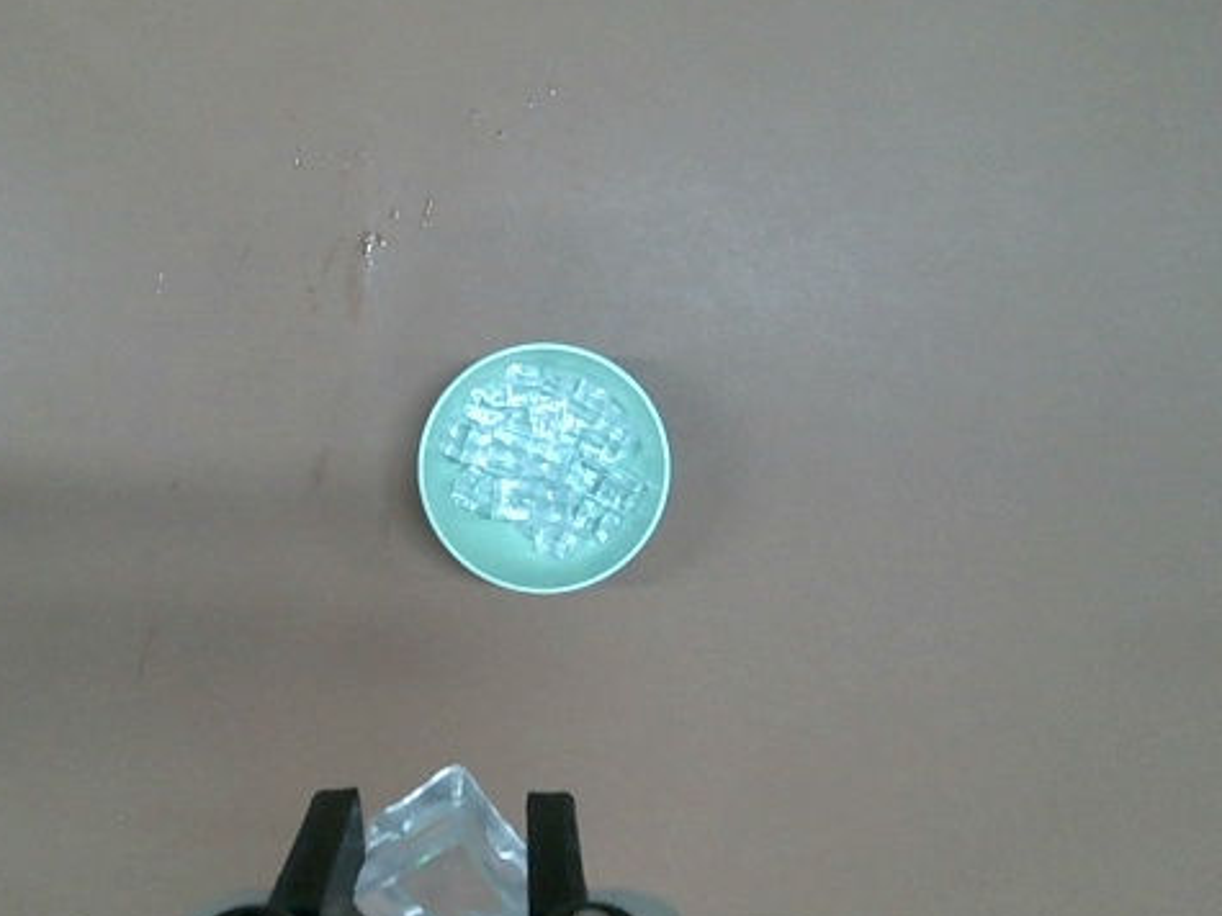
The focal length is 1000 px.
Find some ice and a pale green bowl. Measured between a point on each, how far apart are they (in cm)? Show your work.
Ice: pixel (441, 891), depth ≈ 17.2 cm
Pale green bowl: pixel (492, 549), depth ≈ 56.5 cm
Gap in the image plane ≈ 3.3 cm
Depth gap = 56.5 - 17.2 = 39.3 cm
Straight-line distance = √(gap in the image plane² + depth gap²) = √(3.3² + 39.3²) = 39.4 cm
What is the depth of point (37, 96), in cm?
56.5
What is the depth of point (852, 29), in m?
0.546
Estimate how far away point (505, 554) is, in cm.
56.7
